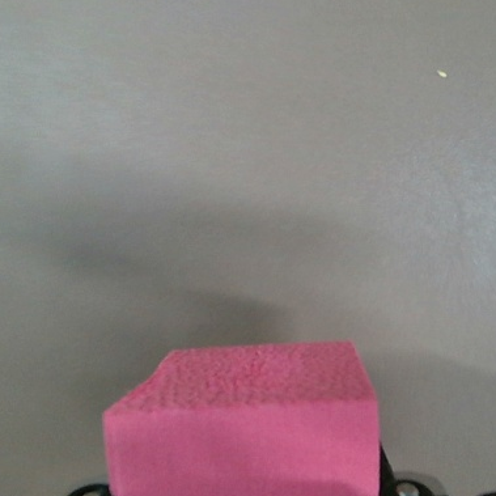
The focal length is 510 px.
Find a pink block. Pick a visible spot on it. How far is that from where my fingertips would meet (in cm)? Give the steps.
Where the fingertips would meet: pixel (262, 440), depth: about 16.4 cm
Pink block: pixel (245, 450), depth: about 12.3 cm
Forward = object depth - fingertip depth = 12.3 - 16.4 = -4.1 cm
Right of the fingertips: about -0.2 cm
Down from the fingertips: about -1.2 cm
Total distance = sqrt(forward^2 + right^2 + down^2) = sqrt((-4.1)^2 + (-0.2)^2 + (-1.2)^2) = 4.3 cm
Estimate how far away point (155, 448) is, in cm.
12.5
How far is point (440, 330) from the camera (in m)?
0.225
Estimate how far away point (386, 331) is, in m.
0.228
